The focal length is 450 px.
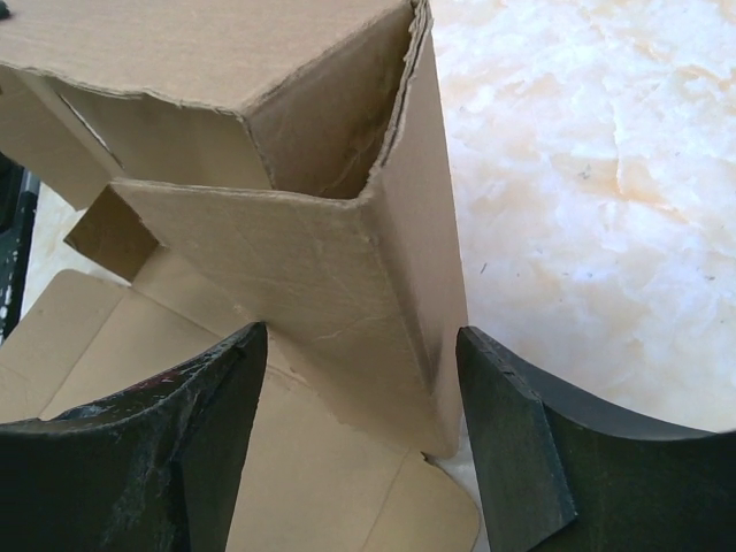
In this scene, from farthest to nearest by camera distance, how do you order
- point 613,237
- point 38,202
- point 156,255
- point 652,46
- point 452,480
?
point 38,202
point 156,255
point 652,46
point 613,237
point 452,480

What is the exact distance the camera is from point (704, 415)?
198 millimetres

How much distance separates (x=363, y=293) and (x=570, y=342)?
16.7 centimetres

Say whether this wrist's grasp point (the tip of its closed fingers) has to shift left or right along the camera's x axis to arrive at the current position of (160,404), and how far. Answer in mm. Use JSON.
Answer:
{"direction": "left", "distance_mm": 34}

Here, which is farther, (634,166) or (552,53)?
(552,53)

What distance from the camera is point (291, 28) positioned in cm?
9.4

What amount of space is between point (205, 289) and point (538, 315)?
0.219 m

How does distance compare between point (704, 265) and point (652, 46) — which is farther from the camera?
point (652, 46)

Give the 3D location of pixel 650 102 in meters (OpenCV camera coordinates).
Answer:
(0.174, -0.109, 0.274)

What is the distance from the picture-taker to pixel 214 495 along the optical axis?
0.099 meters

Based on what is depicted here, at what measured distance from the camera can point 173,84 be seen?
0.087m

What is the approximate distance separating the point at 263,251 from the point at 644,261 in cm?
21.4

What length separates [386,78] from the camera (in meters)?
0.101

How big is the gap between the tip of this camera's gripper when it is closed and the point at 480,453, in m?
0.052

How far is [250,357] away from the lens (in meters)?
0.129

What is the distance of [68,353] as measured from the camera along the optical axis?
324 mm

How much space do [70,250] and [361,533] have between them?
0.345m

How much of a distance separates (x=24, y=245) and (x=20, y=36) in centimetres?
37.5

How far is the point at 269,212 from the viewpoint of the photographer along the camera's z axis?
0.288 ft

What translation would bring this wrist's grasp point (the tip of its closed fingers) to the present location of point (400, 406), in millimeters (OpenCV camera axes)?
(16, 28, 21)

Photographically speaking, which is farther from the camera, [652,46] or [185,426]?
[652,46]

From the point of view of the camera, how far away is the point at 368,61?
0.094m

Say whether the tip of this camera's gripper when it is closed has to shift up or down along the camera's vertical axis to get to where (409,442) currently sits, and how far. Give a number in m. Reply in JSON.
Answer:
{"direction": "down", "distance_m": 0.058}

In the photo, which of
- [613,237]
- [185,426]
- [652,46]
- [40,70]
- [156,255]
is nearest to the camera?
[185,426]

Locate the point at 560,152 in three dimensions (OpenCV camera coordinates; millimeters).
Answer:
(120, -79, 280)

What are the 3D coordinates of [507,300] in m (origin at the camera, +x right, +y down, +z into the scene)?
(0.077, 0.012, 0.249)
